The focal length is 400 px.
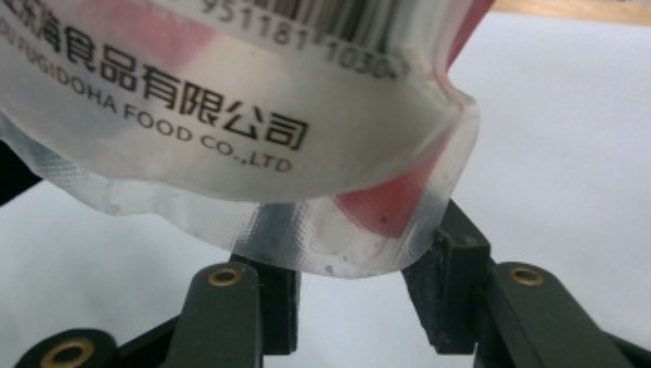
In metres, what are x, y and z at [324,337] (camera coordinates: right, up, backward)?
(-0.001, -0.075, -0.192)

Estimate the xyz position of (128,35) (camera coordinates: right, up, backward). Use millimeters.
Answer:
(-25, 19, -50)

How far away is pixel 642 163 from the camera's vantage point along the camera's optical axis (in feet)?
0.720

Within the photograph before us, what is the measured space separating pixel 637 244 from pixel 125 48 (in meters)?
0.225

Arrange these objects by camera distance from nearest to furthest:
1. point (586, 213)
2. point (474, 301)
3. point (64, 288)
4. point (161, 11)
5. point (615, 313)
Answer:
1. point (161, 11)
2. point (474, 301)
3. point (615, 313)
4. point (586, 213)
5. point (64, 288)

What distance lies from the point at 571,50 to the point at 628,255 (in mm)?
194

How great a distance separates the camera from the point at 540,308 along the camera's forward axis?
0.063m

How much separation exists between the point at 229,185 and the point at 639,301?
19.0cm

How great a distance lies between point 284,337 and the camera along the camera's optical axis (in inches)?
3.08

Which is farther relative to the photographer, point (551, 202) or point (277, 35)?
point (551, 202)

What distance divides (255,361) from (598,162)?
0.243 metres

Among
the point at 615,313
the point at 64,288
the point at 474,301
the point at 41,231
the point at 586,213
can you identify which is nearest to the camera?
the point at 474,301

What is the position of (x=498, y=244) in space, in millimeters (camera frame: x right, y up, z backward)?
(89, -31, -206)

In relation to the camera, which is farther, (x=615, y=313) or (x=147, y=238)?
(x=147, y=238)

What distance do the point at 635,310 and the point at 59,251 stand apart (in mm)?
347

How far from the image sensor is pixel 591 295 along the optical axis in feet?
0.576

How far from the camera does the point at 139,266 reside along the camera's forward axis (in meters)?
0.257

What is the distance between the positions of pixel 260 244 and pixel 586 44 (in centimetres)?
34.4

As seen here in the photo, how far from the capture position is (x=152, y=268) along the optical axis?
25.3 cm

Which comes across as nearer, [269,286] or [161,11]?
[161,11]

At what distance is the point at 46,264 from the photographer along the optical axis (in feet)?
0.917

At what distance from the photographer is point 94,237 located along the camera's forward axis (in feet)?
0.945

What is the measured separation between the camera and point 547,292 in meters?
0.067
